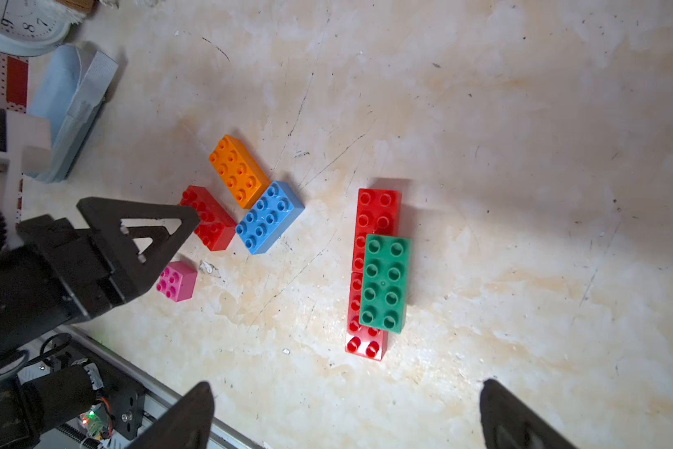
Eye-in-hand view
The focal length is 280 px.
1. In pixel coordinates, is x of the green brick @ (x=385, y=282) minus x of the pink square @ (x=175, y=281) negative or positive?
Positive
2. After turning the printed photo 360 degrees, which side of the green brick @ (x=385, y=282) is the pink square @ (x=175, y=281) on, left or right?
Left
3. A time-of-flight sensor at the camera times light round trips. Which gives the longer round trip: the green brick @ (x=385, y=282) or the pink square @ (x=175, y=281)?
The pink square
4. When laying out callouts, which side of the blue brick @ (x=270, y=216), left or right, is nearer the gripper?
Right
